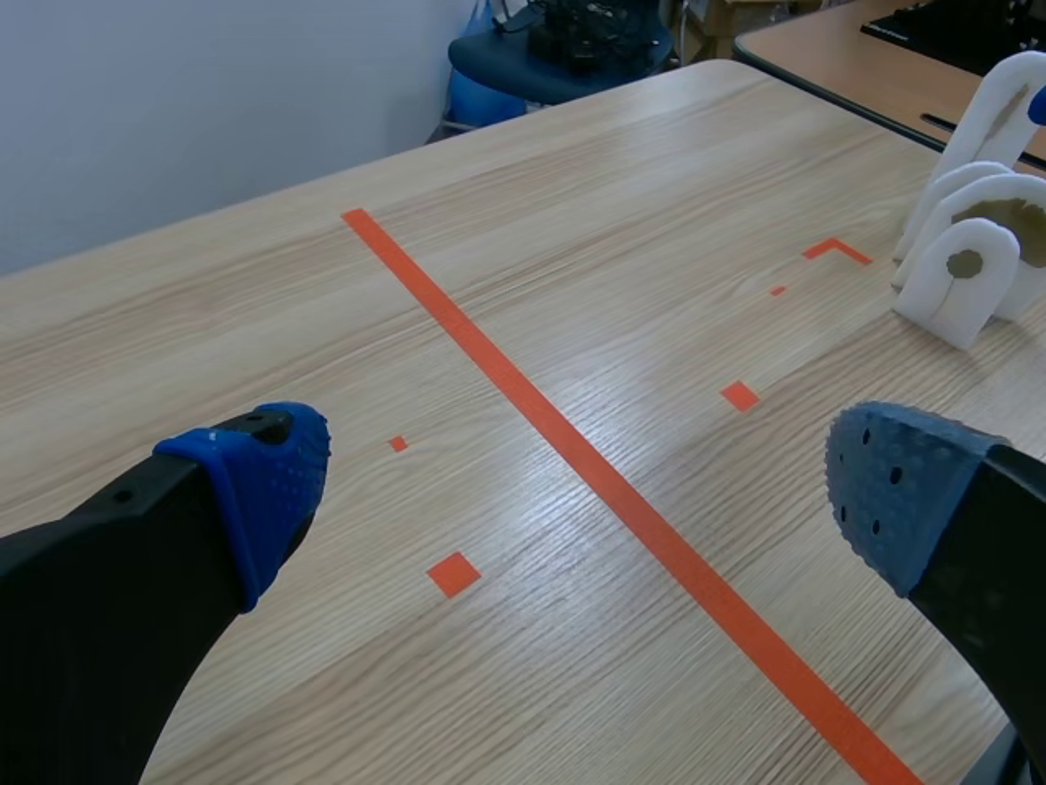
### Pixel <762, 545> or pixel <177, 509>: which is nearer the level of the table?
pixel <762, 545>

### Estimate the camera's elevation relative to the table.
30.9 centimeters

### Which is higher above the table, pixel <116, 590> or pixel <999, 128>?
pixel <116, 590>

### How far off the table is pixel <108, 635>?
23.5 centimeters

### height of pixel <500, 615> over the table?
0.0 centimeters

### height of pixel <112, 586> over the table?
23.9 centimeters

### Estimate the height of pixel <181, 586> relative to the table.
22.9 centimeters

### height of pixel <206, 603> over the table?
22.2 centimeters

